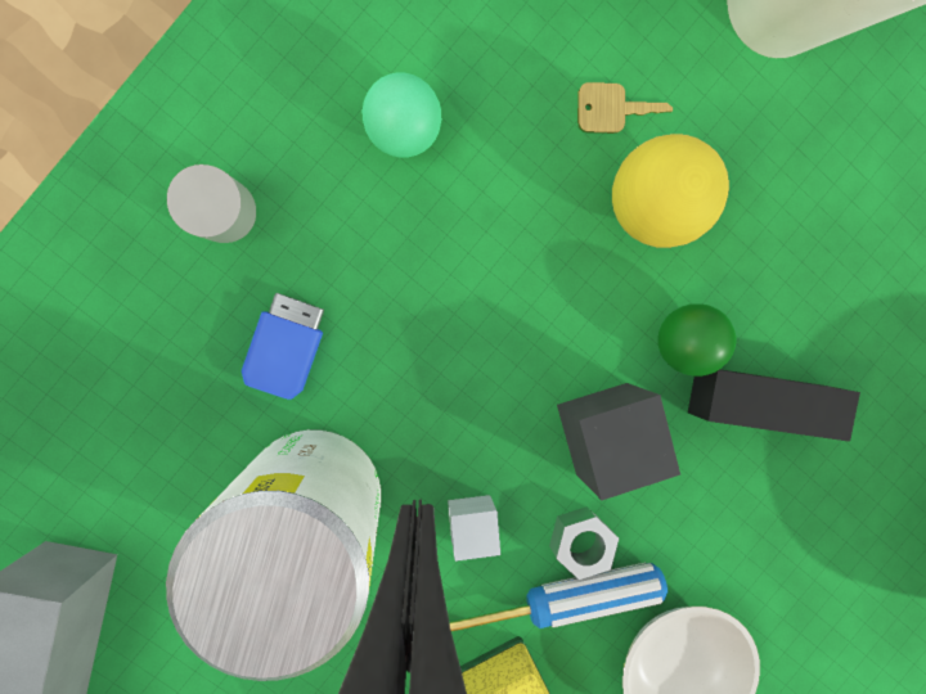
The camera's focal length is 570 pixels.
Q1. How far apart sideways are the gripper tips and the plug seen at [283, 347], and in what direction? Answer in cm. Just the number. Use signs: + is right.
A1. -8.4

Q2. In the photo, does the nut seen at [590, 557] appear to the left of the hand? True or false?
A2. False

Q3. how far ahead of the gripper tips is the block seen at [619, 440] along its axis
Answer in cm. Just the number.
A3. 13.7

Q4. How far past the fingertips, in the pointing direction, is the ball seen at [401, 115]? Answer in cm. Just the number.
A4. 20.2

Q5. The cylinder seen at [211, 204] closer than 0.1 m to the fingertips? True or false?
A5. False

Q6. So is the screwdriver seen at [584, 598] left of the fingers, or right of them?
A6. right

